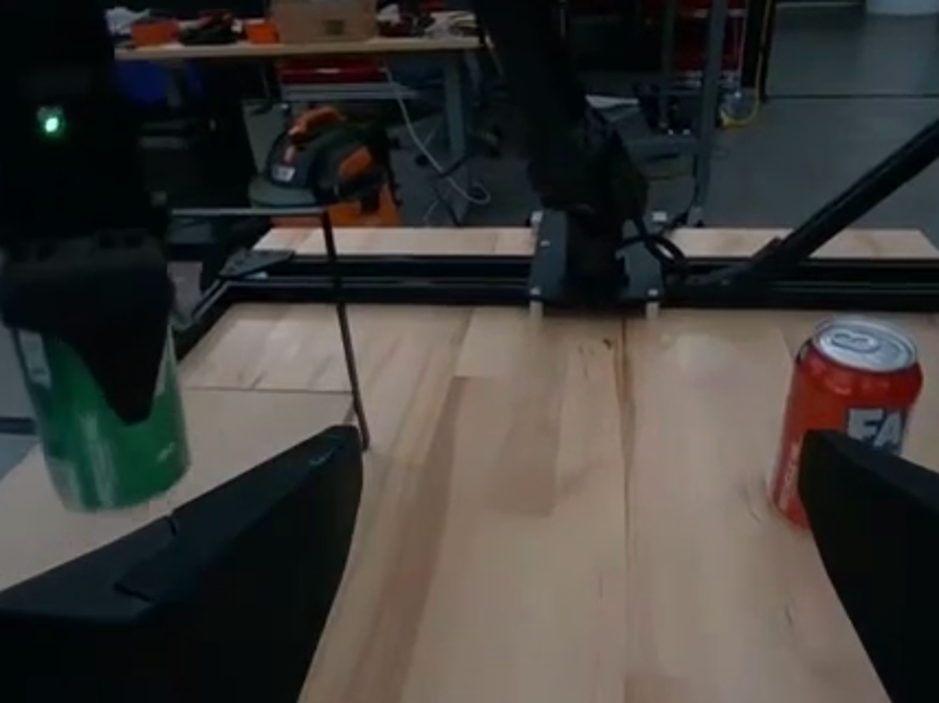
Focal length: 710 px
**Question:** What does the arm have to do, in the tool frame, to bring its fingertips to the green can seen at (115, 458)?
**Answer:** Shift 20.6 cm left, 11.3 cm down and 20.2 cm forward.

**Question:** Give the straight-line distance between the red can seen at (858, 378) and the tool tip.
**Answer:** About 30.7 cm straight-line.

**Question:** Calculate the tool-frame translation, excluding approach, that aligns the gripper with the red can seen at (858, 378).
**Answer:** To center the red can seen at (858, 378) on the tool axis, the gripper moves 16.3 cm right and 8.9 cm down.

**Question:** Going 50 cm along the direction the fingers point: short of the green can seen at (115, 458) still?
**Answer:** No.

